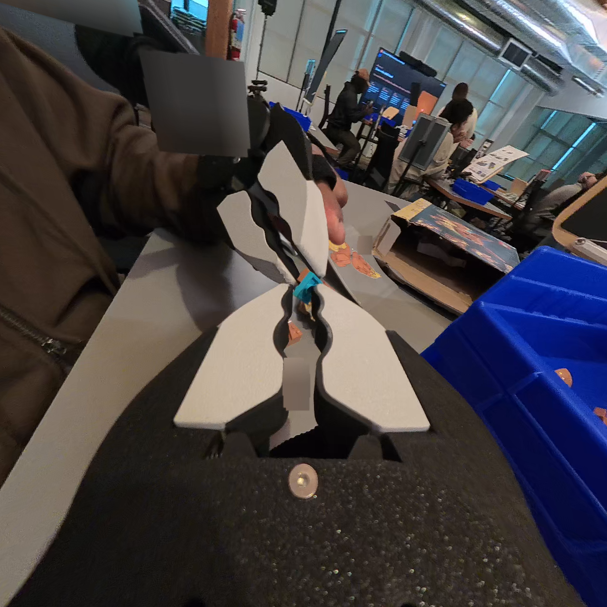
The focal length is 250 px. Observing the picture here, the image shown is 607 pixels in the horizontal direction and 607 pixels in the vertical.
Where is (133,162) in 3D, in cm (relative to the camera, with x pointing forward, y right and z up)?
(31.5, -21.1, 17.4)

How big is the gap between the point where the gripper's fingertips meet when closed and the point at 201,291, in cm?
18.5

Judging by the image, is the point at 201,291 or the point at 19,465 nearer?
the point at 19,465

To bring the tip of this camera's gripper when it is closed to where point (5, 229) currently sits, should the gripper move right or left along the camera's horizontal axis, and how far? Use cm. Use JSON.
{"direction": "left", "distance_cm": 20.7}

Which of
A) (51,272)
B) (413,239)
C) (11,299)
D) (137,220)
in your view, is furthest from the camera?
(413,239)

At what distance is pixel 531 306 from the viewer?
0.21 m

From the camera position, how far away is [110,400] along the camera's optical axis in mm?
183

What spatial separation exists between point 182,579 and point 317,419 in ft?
0.15

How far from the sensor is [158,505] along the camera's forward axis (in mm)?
46

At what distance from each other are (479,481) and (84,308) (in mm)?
295

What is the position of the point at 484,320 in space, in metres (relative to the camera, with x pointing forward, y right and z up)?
(0.194, 0.137, -0.013)

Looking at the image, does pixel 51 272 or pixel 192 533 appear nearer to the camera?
pixel 192 533

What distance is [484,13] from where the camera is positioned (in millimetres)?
4153

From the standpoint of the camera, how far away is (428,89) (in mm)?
4973

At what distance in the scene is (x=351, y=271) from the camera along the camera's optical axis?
392mm

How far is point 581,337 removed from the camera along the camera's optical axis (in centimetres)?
26.1

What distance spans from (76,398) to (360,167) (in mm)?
4230

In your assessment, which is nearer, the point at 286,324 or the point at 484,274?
the point at 286,324

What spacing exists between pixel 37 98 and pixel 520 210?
177.26 inches

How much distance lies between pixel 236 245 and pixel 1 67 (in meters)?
0.28

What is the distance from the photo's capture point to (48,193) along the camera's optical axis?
221 mm

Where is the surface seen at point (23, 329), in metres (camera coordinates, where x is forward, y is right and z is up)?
(0.173, -0.191, -0.018)

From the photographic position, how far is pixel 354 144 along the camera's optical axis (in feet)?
11.95

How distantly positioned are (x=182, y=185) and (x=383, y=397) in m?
0.34

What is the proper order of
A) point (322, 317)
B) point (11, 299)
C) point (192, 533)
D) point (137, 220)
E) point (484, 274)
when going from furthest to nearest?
point (484, 274), point (137, 220), point (11, 299), point (322, 317), point (192, 533)

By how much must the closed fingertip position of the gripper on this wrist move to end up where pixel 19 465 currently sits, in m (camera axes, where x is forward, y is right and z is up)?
(0.001, -0.162, -0.101)

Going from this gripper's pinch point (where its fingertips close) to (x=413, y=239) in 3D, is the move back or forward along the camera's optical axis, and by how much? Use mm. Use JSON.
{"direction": "forward", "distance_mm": 492}
